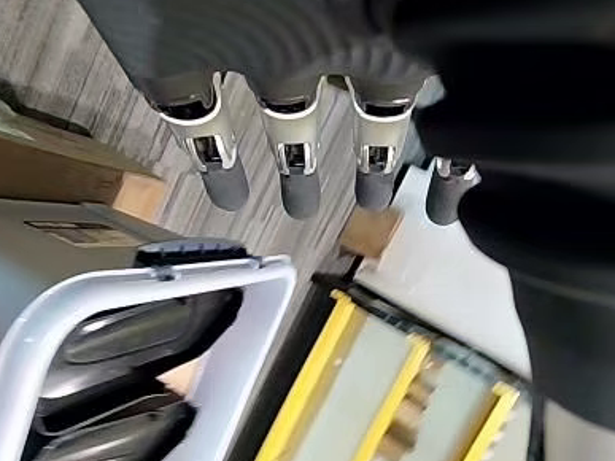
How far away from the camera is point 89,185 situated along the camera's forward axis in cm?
61.3

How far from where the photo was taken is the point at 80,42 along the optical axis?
685 millimetres

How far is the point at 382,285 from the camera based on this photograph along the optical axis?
59.88 inches

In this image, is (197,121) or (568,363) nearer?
(568,363)

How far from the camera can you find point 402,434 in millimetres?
1410

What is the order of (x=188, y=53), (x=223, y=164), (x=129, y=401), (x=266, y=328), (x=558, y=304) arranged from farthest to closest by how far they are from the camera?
(x=266, y=328), (x=129, y=401), (x=223, y=164), (x=188, y=53), (x=558, y=304)

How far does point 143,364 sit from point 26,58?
41.2cm

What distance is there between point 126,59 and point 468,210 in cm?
7.2

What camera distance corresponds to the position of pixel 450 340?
1.44m

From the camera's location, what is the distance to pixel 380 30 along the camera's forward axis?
0.07m

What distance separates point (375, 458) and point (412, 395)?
230 mm

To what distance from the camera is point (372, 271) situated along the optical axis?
153.6 centimetres

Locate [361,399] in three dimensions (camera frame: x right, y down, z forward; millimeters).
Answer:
(168, 525, 1480)

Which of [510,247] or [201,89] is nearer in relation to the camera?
[510,247]

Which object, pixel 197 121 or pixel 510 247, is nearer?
pixel 510 247

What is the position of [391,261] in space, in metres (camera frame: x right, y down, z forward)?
(0.260, 0.097, 1.524)

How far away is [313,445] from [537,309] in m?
1.59

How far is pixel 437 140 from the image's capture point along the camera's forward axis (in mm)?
68

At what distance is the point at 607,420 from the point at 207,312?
46.9cm

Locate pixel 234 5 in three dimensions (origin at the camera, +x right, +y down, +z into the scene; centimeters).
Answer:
(-1.1, -3.3, 8.2)

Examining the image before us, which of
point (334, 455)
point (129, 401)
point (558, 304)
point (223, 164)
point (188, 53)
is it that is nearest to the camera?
point (558, 304)

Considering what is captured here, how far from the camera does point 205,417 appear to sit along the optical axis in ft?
1.98

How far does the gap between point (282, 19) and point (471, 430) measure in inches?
59.46
